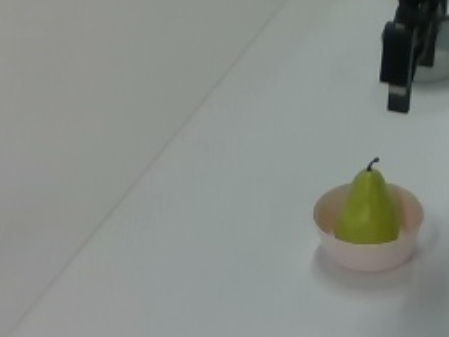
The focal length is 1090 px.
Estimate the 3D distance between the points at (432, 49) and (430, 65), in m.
0.019
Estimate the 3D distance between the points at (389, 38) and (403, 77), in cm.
3.9
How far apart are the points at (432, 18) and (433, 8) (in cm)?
2.6
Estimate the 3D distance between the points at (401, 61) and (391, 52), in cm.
1.3
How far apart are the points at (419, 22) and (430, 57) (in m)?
0.114
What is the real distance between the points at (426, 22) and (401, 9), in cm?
3.2
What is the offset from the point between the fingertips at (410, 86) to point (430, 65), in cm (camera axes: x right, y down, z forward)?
2.3, -2.5, 2.8
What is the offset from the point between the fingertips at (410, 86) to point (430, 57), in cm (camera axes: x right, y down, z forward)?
2.3, -3.2, 2.3
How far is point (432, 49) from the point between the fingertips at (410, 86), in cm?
4.9
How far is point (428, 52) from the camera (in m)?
1.109
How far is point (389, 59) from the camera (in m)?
0.994
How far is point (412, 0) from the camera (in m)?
0.988
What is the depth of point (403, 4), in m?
0.994
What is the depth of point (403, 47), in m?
0.983
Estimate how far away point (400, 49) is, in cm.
99.4
